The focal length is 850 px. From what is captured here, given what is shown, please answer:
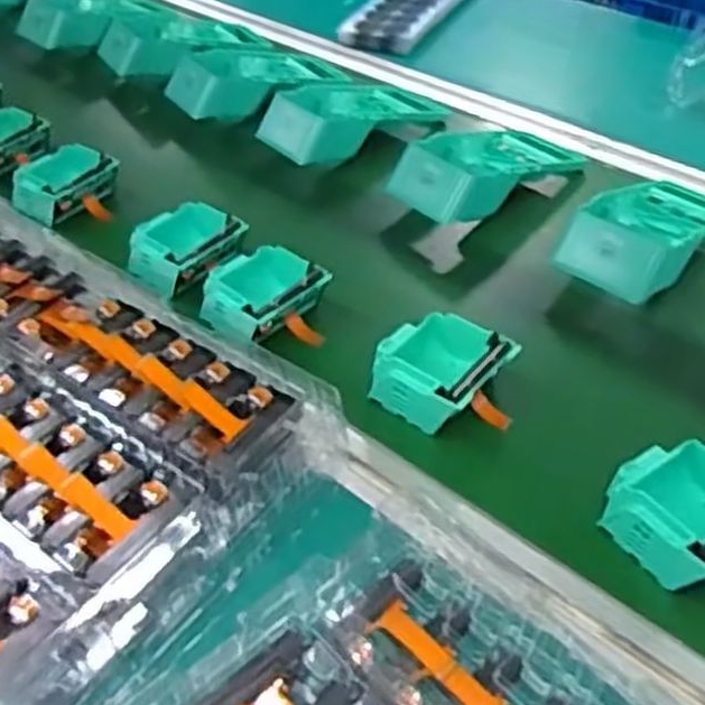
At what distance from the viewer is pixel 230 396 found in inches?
19.57

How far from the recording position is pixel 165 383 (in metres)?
0.502

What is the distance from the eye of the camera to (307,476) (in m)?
0.496

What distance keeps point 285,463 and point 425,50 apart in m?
0.696

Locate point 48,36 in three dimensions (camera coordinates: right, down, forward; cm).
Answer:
(-35.2, -36.6, 96.4)

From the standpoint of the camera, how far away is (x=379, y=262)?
2.315 ft

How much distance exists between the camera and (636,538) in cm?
48.2

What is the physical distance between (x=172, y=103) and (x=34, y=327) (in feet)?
1.387

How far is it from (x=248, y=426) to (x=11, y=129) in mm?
476

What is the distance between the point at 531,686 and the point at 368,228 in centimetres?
43.1

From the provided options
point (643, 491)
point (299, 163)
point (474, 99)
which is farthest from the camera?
point (474, 99)

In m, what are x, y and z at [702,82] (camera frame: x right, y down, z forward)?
(0.360, -0.281, 0.880)

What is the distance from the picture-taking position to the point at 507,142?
0.799 metres

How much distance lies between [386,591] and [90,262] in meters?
0.324

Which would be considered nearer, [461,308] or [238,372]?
[238,372]

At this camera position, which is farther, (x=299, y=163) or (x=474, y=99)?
(x=474, y=99)

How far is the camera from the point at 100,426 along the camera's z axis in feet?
1.578

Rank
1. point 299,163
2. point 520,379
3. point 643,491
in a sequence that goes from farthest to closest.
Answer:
point 299,163 > point 520,379 > point 643,491

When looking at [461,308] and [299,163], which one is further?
[299,163]

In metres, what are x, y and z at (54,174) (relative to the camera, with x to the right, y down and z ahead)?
(-0.263, -0.158, 0.740)

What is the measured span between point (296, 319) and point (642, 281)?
0.839 ft

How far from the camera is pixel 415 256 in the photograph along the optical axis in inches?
28.05

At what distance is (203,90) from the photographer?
2.768 ft
